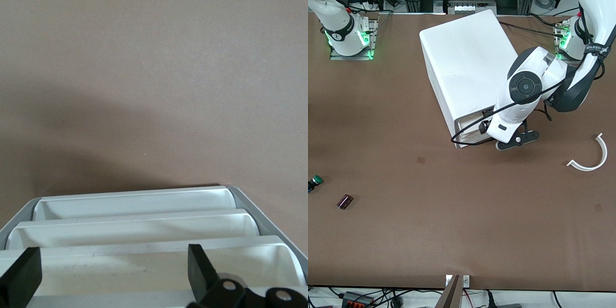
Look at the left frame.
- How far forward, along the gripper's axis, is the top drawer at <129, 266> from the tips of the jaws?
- 3.3 cm.
